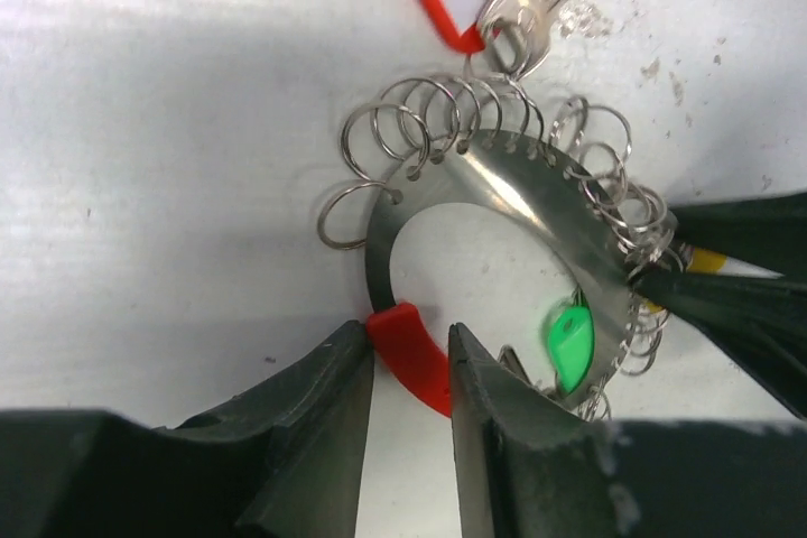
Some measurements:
Q1. In a y-up frame laid over the photo, is the y component of the offset vector from the red segment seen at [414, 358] toward the red tag seen at [456, 36] positive or negative?
1. positive 2. negative
A1. 1

Q2. Seen from the camera, is the motion right or left when the hand shifts sideways from where the red segment is to where the green-tagged key seen at [573, 330] is?
1. left 2. right
A2. 2

Q3. With the camera looking straight north, which compass direction, west or east, leads from the red segment toward the green-tagged key seen at [573, 330]?
1. east 2. west
A3. 1

Q4. Going from the top of the image toward the bottom, which do you get to later: the green-tagged key seen at [573, 330] or the red tag seen at [456, 36]?
1. the red tag 2. the green-tagged key
A4. 2

